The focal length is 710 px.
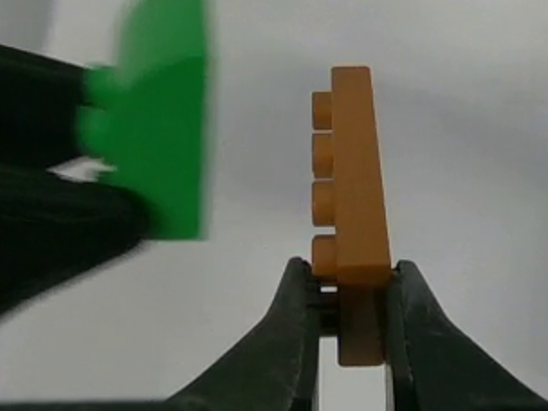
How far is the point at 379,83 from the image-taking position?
0.370 m

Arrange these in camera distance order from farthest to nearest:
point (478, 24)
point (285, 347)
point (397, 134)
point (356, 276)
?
point (397, 134)
point (478, 24)
point (356, 276)
point (285, 347)

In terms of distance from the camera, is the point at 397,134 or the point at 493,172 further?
the point at 397,134

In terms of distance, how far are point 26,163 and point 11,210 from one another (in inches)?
1.68

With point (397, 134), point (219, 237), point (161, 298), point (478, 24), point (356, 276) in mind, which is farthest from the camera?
point (161, 298)

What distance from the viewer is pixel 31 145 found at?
175 millimetres

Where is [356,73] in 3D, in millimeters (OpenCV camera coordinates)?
(20, -32, 168)

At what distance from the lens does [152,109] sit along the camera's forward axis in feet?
0.442

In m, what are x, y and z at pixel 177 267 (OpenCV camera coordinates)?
(-0.064, 0.042, 0.496)

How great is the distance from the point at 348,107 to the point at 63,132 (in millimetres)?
68

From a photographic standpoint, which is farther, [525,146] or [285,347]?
[525,146]

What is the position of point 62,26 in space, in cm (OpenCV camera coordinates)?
(-18.3, -15.7, 63.6)

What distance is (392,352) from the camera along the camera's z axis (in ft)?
0.317

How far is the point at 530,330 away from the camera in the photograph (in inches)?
11.84

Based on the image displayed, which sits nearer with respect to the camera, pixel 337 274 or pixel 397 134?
pixel 337 274

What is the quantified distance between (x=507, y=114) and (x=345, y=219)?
0.685 feet

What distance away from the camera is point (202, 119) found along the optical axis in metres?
0.135

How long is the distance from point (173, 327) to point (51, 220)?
1.190 feet

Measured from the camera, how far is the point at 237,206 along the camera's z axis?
0.451 meters

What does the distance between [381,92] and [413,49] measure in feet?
0.095

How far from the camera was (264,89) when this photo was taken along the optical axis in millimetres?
438

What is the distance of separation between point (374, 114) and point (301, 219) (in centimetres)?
25.5

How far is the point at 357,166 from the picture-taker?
0.142 m
